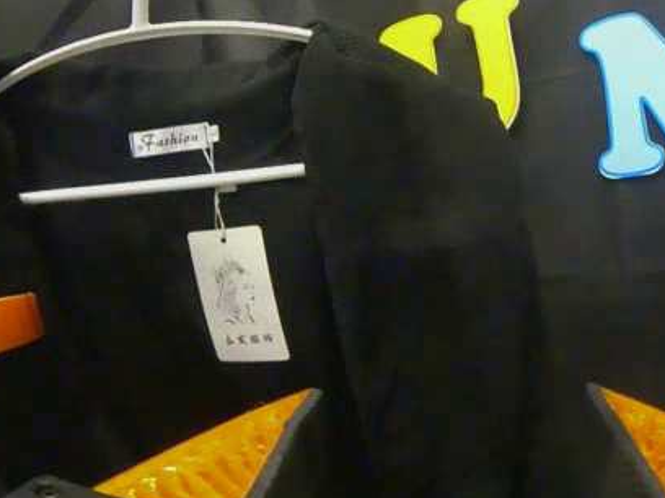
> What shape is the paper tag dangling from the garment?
The tag is a rectangle.
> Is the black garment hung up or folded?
It is hung up on a hanger.
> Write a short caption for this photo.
A black garment with a paper tag hangs on a white hanger in front of a dark backdrop with colourful letters.
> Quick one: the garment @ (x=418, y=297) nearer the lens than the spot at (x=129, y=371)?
Yes
